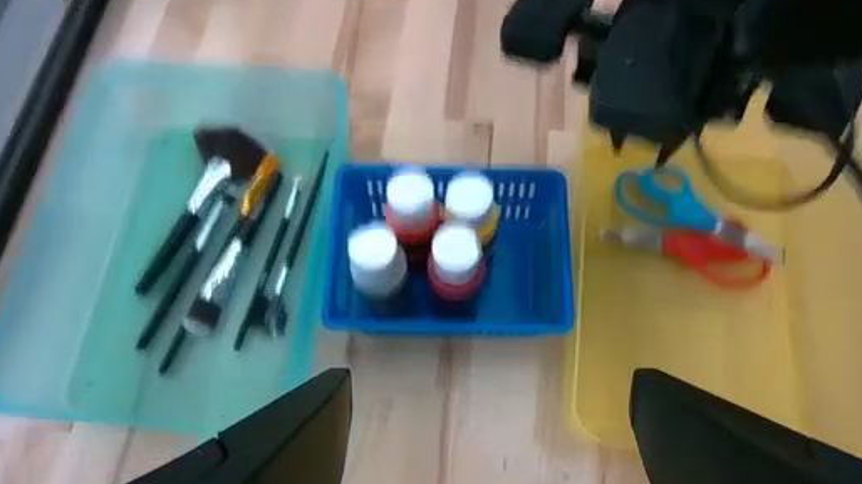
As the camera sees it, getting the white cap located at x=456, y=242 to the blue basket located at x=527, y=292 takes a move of 53 mm right, 27 mm down and 96 mm forward.
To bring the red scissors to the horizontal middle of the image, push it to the left.
